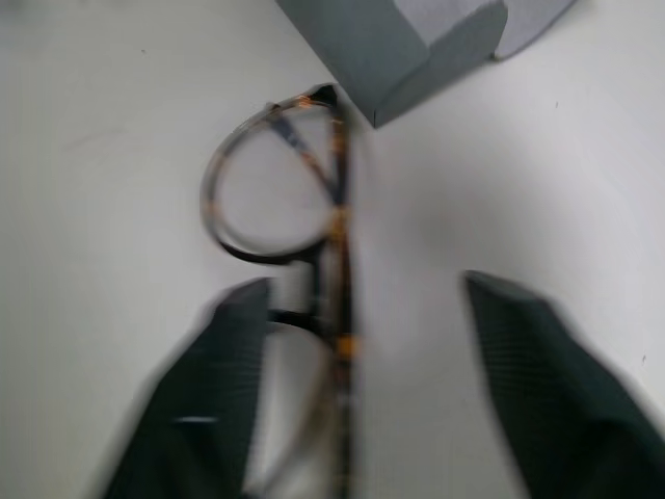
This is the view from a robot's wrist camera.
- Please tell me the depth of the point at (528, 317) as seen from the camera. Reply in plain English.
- Along the camera's viewing axis, the point at (528, 317) is 7.5 cm out.
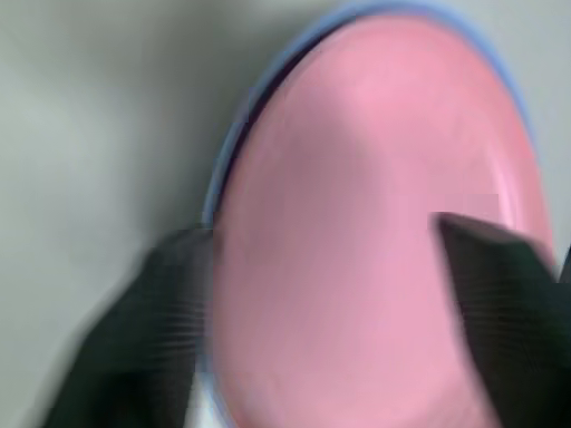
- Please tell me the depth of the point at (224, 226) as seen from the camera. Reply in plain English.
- Along the camera's viewing axis, the point at (224, 226) is 12.9 cm out.
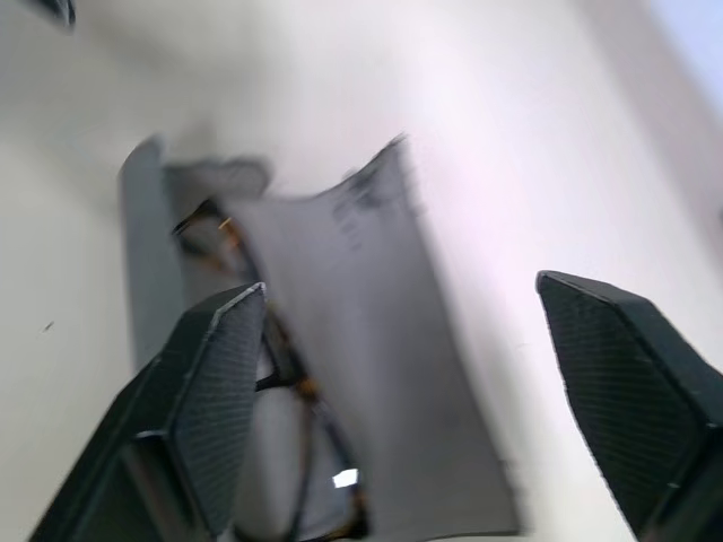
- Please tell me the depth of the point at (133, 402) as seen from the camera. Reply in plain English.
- Along the camera's viewing axis, the point at (133, 402) is 6.0 cm out.
